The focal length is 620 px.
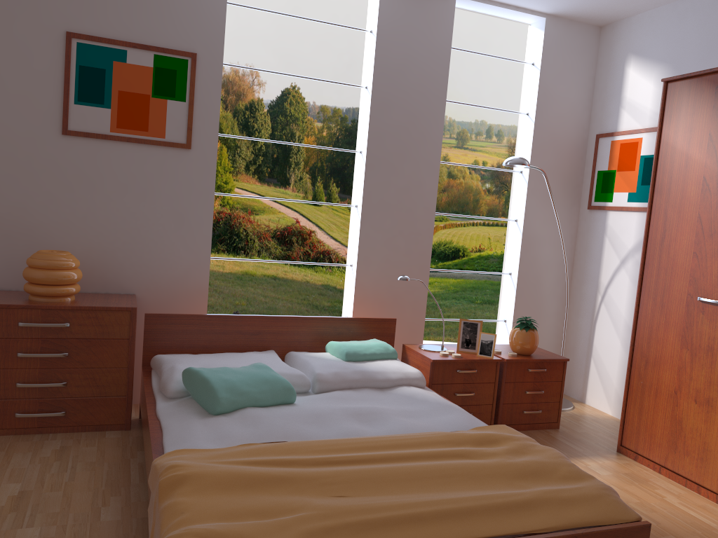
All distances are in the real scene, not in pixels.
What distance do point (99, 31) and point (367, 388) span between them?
89.9 inches

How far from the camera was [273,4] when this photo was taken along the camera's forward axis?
5.54 metres

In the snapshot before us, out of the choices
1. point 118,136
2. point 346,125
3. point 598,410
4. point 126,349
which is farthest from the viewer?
point 346,125

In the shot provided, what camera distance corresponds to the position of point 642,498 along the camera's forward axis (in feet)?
9.21

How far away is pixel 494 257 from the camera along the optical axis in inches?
242

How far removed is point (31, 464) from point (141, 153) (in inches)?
64.2

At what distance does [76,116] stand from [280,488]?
7.59ft

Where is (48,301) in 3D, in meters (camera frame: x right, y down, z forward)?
(-1.49, 0.16, 2.97)

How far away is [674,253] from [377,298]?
1.70 metres

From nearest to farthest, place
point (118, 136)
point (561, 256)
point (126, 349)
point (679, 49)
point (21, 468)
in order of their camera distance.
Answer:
point (21, 468) < point (126, 349) < point (118, 136) < point (679, 49) < point (561, 256)

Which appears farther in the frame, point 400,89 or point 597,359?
point 597,359

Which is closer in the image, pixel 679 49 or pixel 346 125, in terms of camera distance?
pixel 679 49

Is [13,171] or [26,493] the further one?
[13,171]

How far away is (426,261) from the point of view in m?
4.03

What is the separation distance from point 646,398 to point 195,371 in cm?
227

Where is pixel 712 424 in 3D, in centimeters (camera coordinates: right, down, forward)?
(162, 71, 286)

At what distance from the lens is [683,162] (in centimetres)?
307

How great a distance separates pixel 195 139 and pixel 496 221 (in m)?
3.50

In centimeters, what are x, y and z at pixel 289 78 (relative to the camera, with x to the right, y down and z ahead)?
(-63, -173, 566)

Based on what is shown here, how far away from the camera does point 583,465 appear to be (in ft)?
10.3

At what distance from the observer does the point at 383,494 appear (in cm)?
190

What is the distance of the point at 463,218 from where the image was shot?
20.0 ft

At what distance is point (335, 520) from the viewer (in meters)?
1.70
